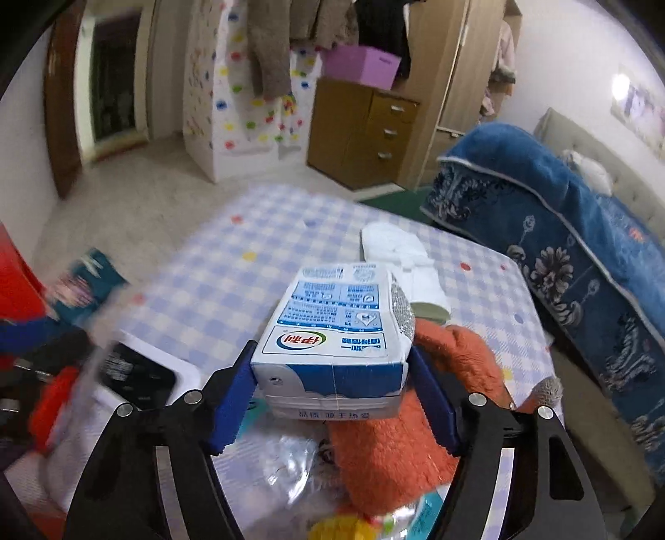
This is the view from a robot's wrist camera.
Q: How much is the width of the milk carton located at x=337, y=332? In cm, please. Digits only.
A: 7.1
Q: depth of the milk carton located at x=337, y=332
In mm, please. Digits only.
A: 120
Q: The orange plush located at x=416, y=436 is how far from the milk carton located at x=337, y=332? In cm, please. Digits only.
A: 8.3
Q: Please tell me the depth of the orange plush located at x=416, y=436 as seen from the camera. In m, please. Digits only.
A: 0.128
